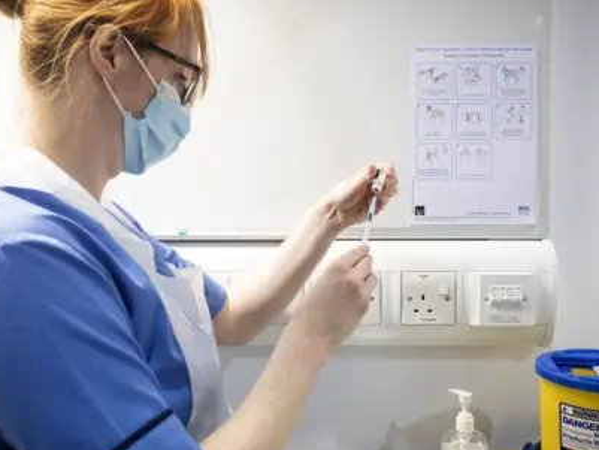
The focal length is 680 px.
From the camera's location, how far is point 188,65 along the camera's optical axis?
878 mm

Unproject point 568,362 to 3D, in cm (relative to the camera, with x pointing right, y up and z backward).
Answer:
(42, -22, -109)

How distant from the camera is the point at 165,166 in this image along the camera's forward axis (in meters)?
1.25

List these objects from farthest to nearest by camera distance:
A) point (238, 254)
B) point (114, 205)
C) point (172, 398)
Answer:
point (238, 254)
point (114, 205)
point (172, 398)

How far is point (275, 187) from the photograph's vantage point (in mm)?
1259

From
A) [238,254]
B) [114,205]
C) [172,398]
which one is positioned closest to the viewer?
[172,398]

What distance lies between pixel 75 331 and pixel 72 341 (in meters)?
0.01

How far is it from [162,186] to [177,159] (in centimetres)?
6

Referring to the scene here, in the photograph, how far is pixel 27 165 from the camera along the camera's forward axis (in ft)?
2.53

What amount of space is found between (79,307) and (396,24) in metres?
0.83

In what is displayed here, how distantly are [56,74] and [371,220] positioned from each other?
0.61 m

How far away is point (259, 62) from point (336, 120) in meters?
0.18

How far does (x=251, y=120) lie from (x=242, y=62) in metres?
0.11

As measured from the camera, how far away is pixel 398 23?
1.24m

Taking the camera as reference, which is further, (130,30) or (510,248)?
(510,248)

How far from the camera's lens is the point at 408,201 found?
1261 mm

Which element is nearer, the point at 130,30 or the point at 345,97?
the point at 130,30

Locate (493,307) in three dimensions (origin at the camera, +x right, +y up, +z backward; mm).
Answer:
(337, -143, -1199)

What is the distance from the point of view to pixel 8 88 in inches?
48.1

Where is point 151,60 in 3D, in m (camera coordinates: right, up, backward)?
(-0.18, 0.20, -0.84)

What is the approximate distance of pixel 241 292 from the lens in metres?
1.14

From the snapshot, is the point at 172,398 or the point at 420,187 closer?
the point at 172,398

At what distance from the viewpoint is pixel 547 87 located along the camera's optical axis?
1.25 m
